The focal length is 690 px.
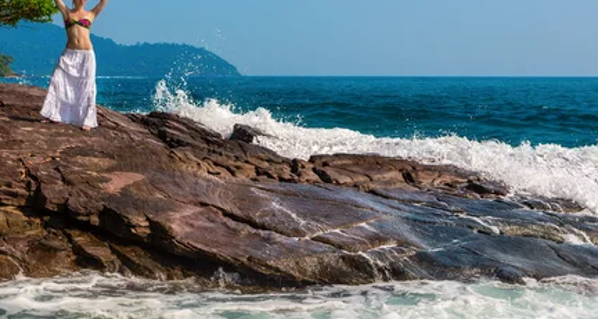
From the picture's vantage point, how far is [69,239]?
7.98m

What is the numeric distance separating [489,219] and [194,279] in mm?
4919

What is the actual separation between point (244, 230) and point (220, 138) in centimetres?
505

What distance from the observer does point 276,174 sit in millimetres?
11096

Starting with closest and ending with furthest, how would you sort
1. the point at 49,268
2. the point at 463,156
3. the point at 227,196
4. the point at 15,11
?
the point at 49,268
the point at 227,196
the point at 15,11
the point at 463,156

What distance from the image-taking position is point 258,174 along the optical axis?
11053 mm

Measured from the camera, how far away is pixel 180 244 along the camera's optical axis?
25.7 ft

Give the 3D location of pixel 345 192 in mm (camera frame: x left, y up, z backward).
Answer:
(-699, -493, -10491)

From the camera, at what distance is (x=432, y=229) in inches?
374

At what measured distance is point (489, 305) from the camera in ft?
24.3

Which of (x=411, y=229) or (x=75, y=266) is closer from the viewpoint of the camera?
(x=75, y=266)

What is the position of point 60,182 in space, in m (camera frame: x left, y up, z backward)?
(2.93, -0.28, -8.27)

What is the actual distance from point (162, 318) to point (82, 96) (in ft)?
17.1

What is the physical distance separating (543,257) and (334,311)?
140 inches

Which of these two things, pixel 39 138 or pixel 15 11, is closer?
pixel 39 138

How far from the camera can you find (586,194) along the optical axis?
13.0 metres

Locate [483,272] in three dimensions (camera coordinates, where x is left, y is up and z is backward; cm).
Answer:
(-224, -137, -856)

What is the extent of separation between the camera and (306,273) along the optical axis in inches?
314

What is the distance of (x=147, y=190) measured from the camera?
858 cm

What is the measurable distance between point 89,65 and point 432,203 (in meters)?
5.82

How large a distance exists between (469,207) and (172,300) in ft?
18.9

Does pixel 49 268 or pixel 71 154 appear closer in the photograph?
pixel 49 268

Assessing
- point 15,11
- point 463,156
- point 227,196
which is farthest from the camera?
point 463,156
